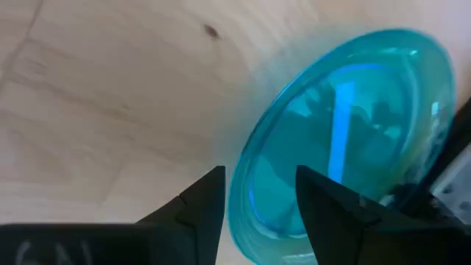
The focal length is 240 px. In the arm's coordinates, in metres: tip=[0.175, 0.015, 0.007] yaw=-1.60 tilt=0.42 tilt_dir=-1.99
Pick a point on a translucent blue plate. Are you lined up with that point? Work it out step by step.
Translucent blue plate: at (355, 121)
Going straight down, the gripper lands at: (245, 155)
Gap right in the image ~ 0.071 m
Gap up in the image ~ 0.006 m
Image right, in the arm's axes = (cos(yaw), sin(yaw)) = (cos(-1.60), sin(-1.60)) = (-0.029, -1.000)
Image up, in the arm's axes = (-sin(yaw), cos(yaw)) = (1.000, -0.029)
Move = gap right * image right + gap up * image up = 0.071 * (-0.029, -1.000) + 0.006 * (1.000, -0.029) = (0.004, -0.071) m
Goal = tip + move = (0.175, 0.015) + (0.004, -0.071) = (0.179, -0.056) m
Distance to move = sqrt(0.004**2 + (-0.071)**2) = 0.071 m
Lined up (within 0.02 m)? 0.071 >= 0.02, so no
